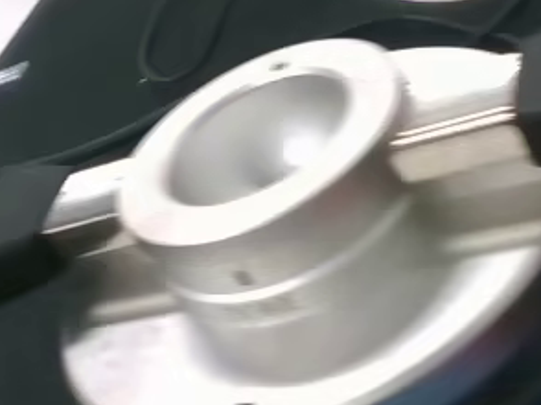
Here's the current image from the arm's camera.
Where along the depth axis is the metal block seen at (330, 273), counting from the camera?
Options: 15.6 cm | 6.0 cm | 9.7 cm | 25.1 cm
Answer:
25.1 cm
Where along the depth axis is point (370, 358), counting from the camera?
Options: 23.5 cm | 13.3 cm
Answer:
23.5 cm
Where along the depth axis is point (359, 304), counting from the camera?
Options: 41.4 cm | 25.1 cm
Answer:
25.1 cm
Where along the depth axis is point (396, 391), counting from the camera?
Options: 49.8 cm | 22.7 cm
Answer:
22.7 cm
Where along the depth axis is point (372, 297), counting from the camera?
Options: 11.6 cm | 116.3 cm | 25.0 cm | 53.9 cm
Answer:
25.0 cm
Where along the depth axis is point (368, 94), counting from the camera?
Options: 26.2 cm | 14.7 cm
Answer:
26.2 cm
